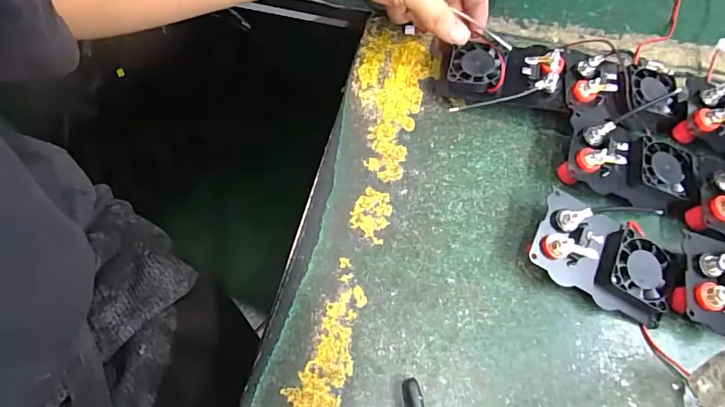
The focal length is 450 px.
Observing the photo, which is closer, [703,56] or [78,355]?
[78,355]

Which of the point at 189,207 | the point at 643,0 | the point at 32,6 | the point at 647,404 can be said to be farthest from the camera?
the point at 189,207

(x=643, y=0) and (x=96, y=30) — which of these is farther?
(x=643, y=0)

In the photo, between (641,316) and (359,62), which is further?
(359,62)

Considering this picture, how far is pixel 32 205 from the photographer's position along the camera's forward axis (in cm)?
21.9

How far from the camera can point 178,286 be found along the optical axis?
34.6cm

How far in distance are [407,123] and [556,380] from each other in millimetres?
198

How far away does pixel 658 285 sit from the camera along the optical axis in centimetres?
27.4

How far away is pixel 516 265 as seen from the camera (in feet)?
0.968

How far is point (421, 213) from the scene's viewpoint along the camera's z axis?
310mm

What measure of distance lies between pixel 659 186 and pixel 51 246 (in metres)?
0.366

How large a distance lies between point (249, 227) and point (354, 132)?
83.1 centimetres

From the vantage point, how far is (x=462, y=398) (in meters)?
0.262

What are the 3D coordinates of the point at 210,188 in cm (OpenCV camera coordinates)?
(-39.6, -3.9, 117.3)

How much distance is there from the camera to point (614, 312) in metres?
0.281

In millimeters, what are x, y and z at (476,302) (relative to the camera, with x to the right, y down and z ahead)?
(73, 63, 285)

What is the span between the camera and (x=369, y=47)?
369 millimetres

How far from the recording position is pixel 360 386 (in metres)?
0.263

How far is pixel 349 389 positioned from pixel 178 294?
163 millimetres

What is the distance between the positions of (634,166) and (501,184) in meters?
0.087

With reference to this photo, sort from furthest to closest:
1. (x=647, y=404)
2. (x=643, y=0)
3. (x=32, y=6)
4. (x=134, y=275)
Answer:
1. (x=643, y=0)
2. (x=134, y=275)
3. (x=647, y=404)
4. (x=32, y=6)

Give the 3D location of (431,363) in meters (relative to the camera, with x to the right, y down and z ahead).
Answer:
(0.042, 0.096, 0.270)

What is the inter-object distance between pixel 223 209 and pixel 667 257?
1023 mm
